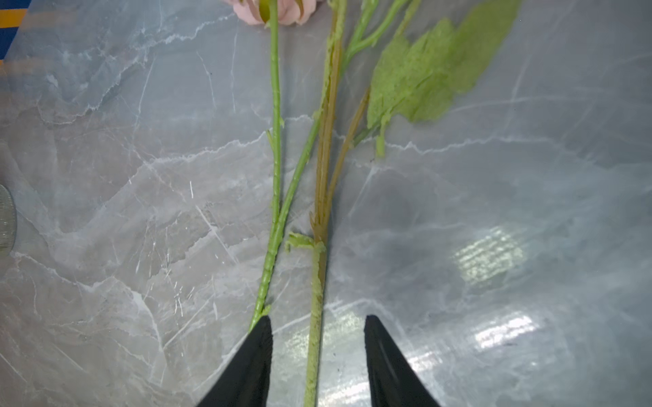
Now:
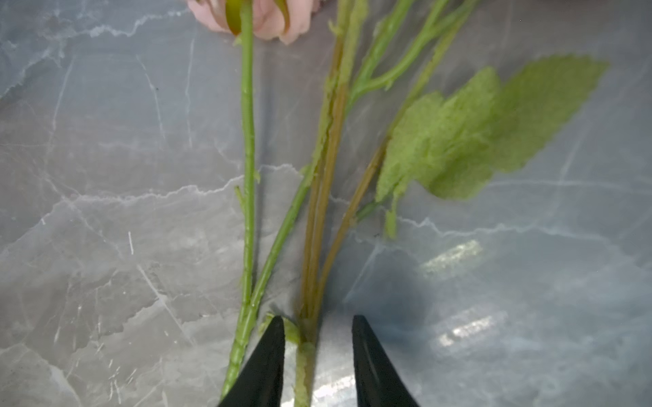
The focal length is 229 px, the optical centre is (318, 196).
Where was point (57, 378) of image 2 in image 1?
[137, 300]
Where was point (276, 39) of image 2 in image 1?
[294, 23]
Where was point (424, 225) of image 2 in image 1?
[408, 147]
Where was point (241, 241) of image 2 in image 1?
[271, 177]
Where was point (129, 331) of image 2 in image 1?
[189, 258]
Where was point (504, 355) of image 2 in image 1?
[476, 244]
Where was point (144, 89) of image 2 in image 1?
[202, 75]
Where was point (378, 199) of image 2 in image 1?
[369, 126]
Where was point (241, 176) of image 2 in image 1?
[271, 126]
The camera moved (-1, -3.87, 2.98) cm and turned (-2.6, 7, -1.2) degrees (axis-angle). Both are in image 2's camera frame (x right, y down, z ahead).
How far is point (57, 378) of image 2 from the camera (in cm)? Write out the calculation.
Same point in image 1: (137, 300)
Lens distortion: small, but non-square pixels can throw off triangulation
Estimated depth ≈ 14.6 cm
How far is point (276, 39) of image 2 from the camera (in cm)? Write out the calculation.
Same point in image 1: (294, 23)
Lens distortion: small, but non-square pixels can throw off triangulation
Estimated depth ≈ 10.1 cm
